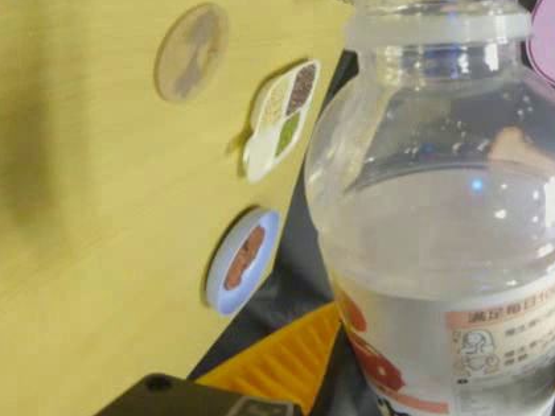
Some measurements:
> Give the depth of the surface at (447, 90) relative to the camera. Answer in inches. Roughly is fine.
Measured from the camera, the surface at (447, 90) is 3 inches away.
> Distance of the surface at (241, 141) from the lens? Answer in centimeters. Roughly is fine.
In camera coordinates, the surface at (241, 141) has a depth of 48 centimeters.
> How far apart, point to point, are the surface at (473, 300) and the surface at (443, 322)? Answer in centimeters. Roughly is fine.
The actual distance between the surface at (473, 300) and the surface at (443, 322) is close to 1 centimeter.
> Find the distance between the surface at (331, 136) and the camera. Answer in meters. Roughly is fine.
The z-distance from the camera to the surface at (331, 136) is 0.09 meters.
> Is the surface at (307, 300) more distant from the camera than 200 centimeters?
no
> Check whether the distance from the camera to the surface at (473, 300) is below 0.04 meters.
no
